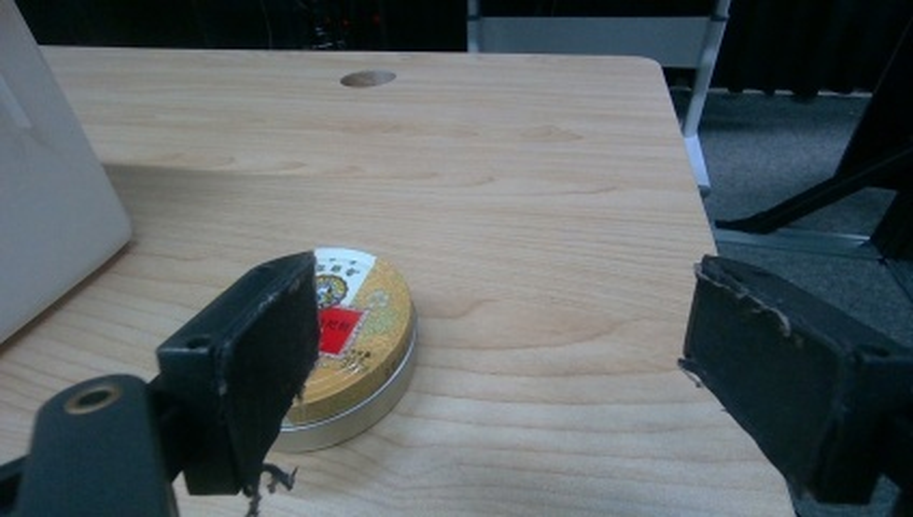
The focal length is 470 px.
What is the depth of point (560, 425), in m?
0.14
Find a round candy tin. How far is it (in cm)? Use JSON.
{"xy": [356, 382], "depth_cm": 12.9}
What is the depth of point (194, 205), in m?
0.26
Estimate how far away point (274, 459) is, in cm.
13.7
